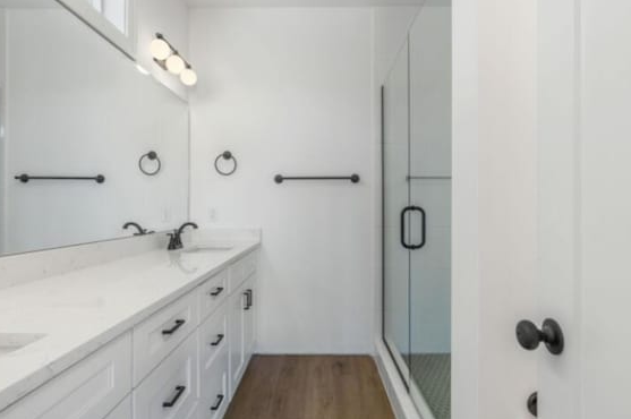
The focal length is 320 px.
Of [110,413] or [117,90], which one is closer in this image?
[110,413]

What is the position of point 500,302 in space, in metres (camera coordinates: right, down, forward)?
(0.46, 0.23, 0.80)

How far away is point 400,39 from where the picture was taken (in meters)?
2.36

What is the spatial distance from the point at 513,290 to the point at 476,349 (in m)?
0.17

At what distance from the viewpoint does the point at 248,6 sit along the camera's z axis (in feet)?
7.88

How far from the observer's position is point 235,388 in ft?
6.17

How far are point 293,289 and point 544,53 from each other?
7.12ft

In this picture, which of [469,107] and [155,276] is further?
[155,276]

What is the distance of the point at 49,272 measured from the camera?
4.14ft

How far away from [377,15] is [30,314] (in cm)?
266

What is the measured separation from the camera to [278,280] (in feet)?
8.07

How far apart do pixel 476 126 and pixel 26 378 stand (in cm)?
104

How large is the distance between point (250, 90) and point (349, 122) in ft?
2.64

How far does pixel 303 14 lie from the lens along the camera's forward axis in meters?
2.43

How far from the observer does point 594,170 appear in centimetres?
48

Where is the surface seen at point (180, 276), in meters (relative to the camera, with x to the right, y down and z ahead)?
(-0.52, 0.26, 1.23)

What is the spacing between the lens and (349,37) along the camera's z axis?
2.44 metres

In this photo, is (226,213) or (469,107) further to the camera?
(226,213)

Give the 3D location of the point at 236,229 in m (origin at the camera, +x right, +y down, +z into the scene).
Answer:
(-0.61, 0.15, 2.45)

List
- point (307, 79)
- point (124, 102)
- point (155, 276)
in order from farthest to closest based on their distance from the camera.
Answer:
point (307, 79) > point (124, 102) > point (155, 276)

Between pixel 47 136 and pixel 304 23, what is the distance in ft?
6.25

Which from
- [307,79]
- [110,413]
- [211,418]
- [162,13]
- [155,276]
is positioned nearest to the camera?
[110,413]

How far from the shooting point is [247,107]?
2451 mm
